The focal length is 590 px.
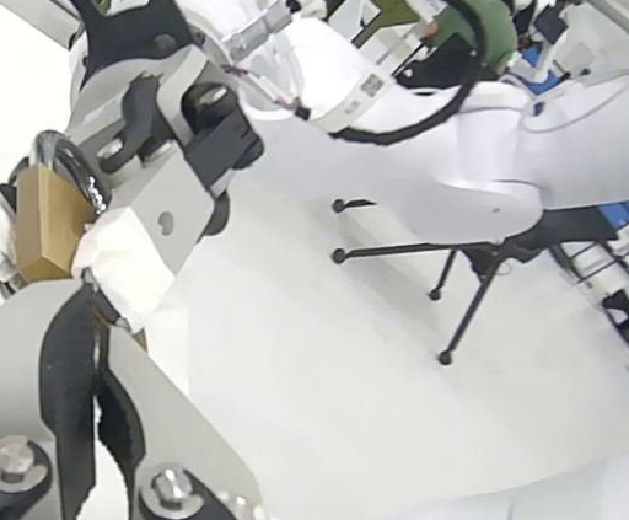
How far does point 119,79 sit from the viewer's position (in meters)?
0.205

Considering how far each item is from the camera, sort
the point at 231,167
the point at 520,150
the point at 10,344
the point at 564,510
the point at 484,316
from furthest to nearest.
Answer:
the point at 484,316
the point at 520,150
the point at 564,510
the point at 231,167
the point at 10,344

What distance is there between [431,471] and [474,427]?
584 mm

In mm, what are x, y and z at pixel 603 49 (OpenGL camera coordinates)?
(2142, 1583, -5511)

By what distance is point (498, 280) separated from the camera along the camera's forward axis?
4200 mm

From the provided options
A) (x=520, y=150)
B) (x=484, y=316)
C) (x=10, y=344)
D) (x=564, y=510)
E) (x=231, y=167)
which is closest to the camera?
(x=10, y=344)

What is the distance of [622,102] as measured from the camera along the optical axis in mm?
492

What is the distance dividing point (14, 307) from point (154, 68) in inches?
4.88

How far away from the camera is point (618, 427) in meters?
4.280

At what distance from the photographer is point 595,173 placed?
0.504 m

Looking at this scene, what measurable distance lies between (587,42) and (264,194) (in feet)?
13.033

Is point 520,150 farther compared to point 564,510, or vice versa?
point 520,150

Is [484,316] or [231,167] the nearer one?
[231,167]

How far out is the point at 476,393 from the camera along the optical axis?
9.624ft

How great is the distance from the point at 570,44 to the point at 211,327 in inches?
186.65

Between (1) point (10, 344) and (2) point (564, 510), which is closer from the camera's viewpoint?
(1) point (10, 344)

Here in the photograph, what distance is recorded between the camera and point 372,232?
10.341ft

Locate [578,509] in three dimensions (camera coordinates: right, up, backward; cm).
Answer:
(14.4, -13.8, -36.6)

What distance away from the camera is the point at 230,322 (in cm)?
175.5

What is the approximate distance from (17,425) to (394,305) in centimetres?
276.6

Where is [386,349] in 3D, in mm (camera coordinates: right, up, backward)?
(276, -354, -2492)

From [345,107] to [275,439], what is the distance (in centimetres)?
146.3

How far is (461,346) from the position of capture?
10.298ft
